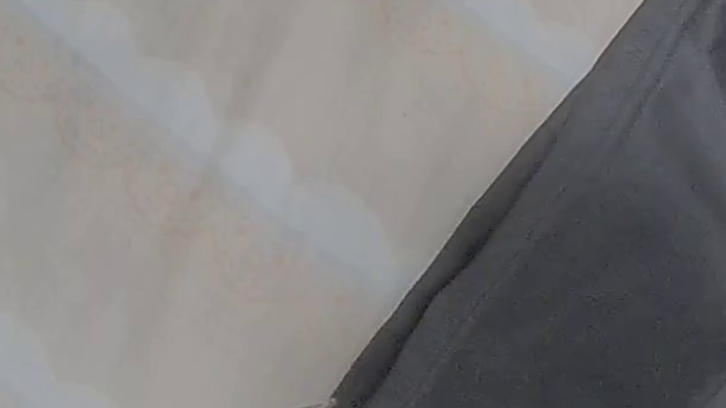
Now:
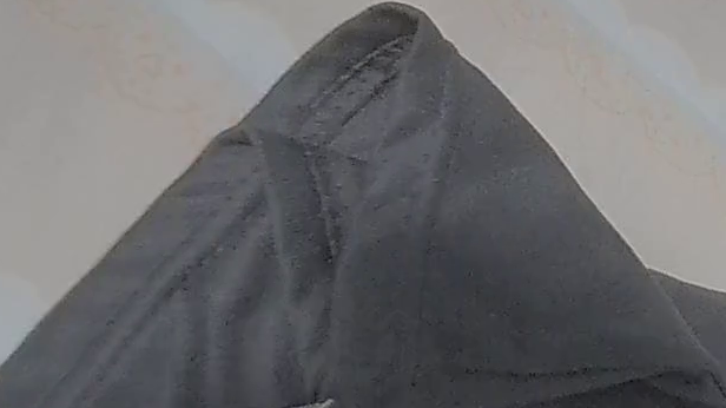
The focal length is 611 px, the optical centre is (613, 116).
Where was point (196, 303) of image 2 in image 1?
[702, 36]
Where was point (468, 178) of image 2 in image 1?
out of view
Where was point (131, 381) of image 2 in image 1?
[677, 79]
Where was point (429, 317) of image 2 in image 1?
out of view
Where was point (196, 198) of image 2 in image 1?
out of view
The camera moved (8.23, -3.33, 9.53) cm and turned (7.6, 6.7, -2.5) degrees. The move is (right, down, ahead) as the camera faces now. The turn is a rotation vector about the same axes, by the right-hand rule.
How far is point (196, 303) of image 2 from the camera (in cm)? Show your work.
In image 1: (702, 36)
Lens distortion: too large to triangulate
Estimated depth ≈ 9.6 cm
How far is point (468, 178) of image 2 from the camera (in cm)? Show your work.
In image 1: out of view, so can't triangulate
Estimated depth ≈ 11.6 cm
